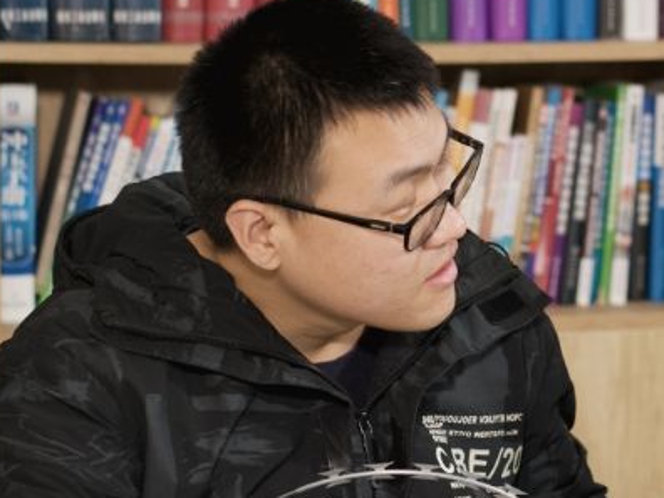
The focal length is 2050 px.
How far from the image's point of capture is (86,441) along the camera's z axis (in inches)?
70.2

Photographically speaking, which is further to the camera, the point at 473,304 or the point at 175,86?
the point at 175,86

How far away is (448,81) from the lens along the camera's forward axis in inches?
130

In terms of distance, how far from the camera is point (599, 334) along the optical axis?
3.12 m

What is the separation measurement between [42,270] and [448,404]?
1.24m

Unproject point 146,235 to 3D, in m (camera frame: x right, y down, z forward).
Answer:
(-0.17, -0.01, 1.95)

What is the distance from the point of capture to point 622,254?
3223 mm

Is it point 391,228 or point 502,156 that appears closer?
point 391,228

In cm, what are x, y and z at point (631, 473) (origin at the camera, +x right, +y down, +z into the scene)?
(47, 35, 316)

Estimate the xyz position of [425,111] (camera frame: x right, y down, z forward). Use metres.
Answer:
(0.09, -0.13, 1.91)

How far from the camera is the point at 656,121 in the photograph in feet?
10.5

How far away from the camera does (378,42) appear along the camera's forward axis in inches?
75.5

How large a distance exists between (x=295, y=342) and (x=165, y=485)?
227mm

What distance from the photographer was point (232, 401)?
1872 millimetres

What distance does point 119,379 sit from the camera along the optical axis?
72.0 inches

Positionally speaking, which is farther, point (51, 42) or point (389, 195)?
point (51, 42)

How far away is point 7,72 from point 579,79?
93cm

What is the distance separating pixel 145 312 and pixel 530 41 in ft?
4.77

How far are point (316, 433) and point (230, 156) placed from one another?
27cm

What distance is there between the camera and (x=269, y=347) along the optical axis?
186cm

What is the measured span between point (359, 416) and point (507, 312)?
0.21 m
